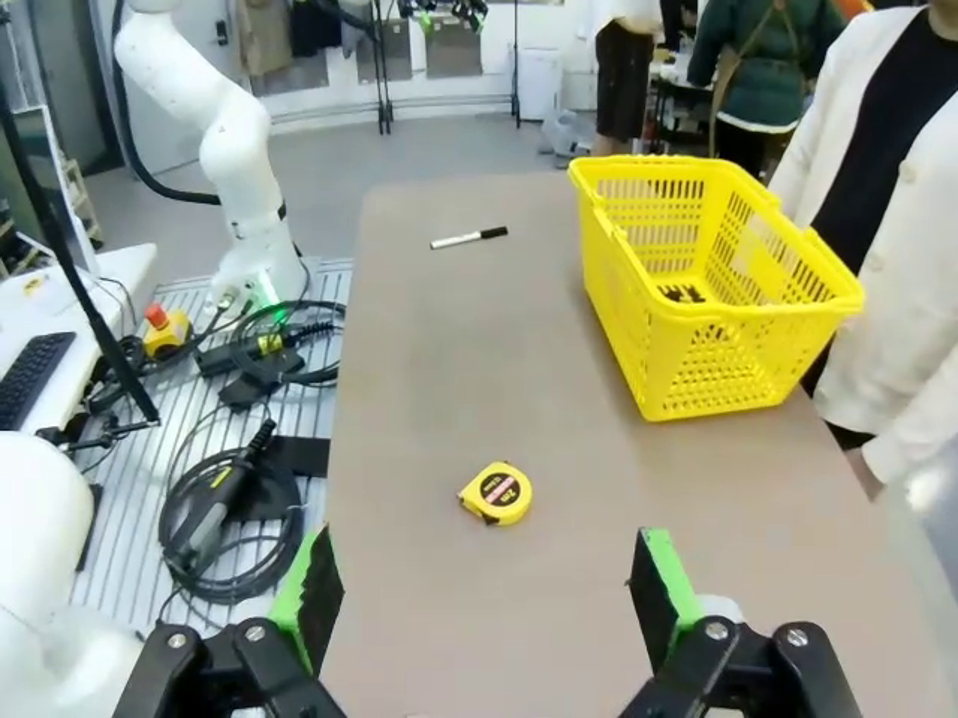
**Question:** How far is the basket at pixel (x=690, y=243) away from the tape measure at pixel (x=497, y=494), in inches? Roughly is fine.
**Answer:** roughly 20 inches

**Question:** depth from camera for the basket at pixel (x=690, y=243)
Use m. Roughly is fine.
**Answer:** roughly 0.76 metres

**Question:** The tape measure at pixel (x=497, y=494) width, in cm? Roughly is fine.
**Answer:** roughly 6 centimetres

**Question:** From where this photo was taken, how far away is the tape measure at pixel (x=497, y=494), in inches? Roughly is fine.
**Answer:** roughly 20 inches

